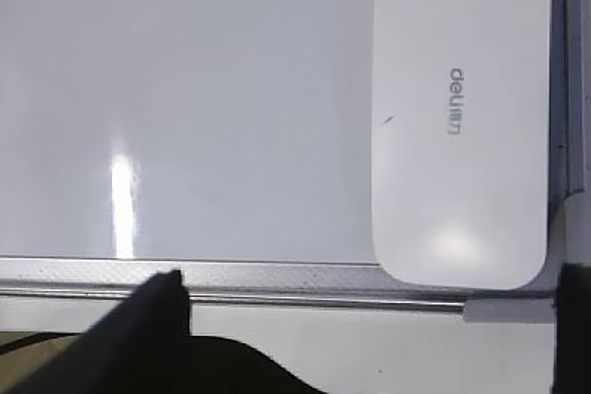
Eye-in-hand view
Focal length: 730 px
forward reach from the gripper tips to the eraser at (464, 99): 16 centimetres.
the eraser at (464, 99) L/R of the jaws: Right.
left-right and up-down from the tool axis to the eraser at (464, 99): Right 4 centimetres; down 2 centimetres.
